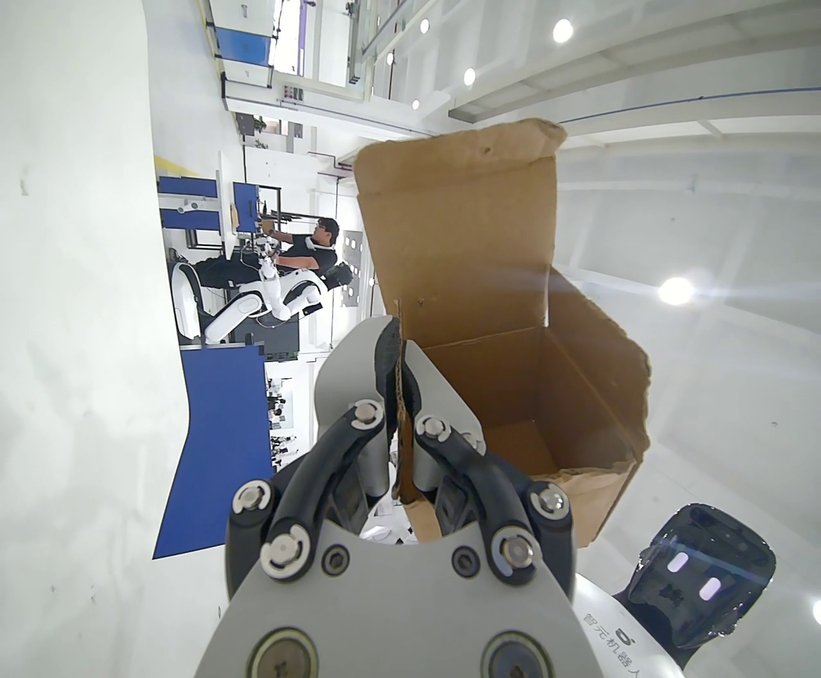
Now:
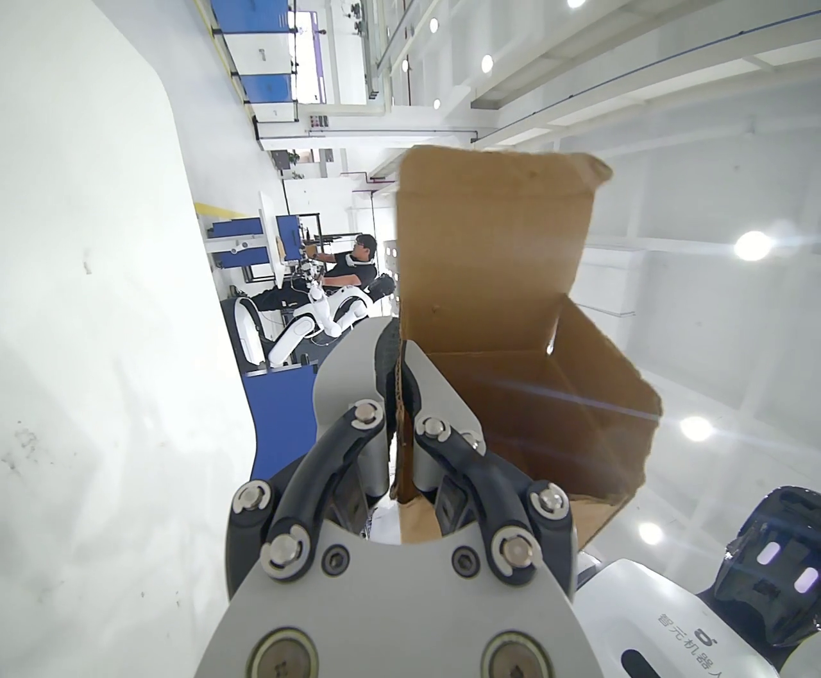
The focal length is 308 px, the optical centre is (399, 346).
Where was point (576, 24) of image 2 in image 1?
[557, 58]
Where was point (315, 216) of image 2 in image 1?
[276, 190]
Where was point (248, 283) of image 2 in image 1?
[191, 249]
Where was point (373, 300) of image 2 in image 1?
[328, 288]
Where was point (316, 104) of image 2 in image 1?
[293, 75]
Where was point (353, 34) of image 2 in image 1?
[342, 14]
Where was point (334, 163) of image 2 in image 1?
[302, 140]
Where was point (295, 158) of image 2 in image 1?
[261, 125]
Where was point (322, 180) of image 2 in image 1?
[287, 155]
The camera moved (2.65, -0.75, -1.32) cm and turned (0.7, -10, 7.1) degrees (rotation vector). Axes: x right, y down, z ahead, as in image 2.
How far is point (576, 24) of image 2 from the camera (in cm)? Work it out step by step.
In image 1: (557, 58)
Lens distortion: too large to triangulate
Depth by eye: about 367.6 cm
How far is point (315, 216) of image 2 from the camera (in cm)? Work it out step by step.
In image 1: (276, 190)
Lens distortion: small
Without the rotation = (276, 190) rotated by (-0.7, 10, -7.1) degrees = (319, 215)
Parallax in x = 319 - 315 = 4 px, too small to triangulate
Depth by eye: about 390.3 cm
